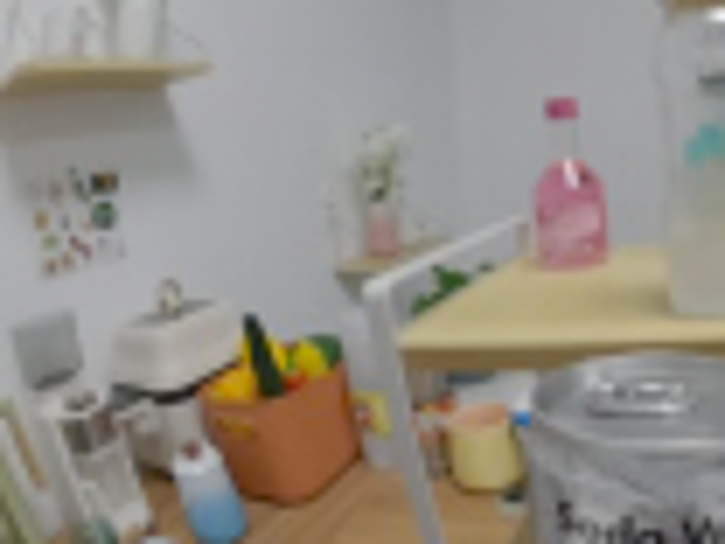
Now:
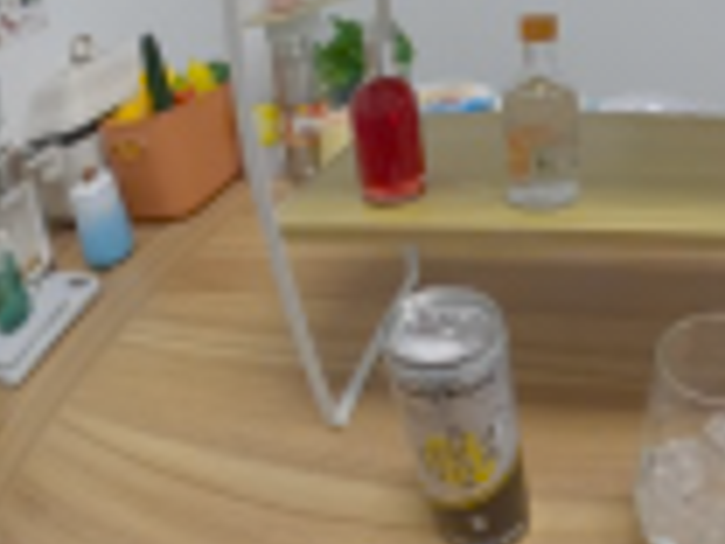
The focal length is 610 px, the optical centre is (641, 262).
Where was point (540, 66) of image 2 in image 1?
out of view
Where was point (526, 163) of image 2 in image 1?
out of view
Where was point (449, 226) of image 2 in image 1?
out of view
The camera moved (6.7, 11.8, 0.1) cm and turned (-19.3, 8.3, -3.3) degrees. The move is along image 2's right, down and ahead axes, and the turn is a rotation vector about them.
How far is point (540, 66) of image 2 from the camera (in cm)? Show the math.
Same point in image 1: out of view, so can't triangulate
Estimated depth ≈ 28.5 cm
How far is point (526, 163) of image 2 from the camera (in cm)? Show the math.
Same point in image 1: out of view, so can't triangulate
Estimated depth ≈ 29.6 cm
